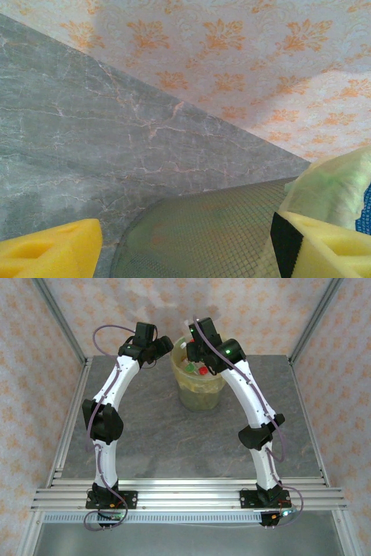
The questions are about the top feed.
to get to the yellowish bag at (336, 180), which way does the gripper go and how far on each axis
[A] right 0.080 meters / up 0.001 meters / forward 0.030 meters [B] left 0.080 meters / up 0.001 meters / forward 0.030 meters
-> A
